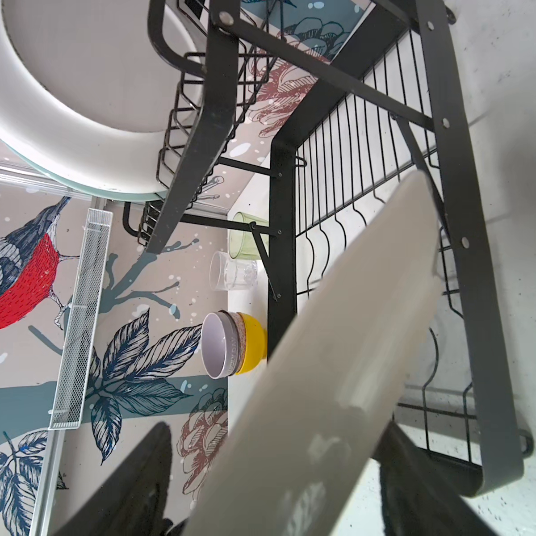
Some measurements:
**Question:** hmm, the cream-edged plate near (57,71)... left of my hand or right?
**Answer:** left

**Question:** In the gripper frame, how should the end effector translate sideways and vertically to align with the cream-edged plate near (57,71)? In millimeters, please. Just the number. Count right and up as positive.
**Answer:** -148, 105

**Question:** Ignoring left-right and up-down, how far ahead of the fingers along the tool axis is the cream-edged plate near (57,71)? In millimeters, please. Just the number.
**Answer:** 182

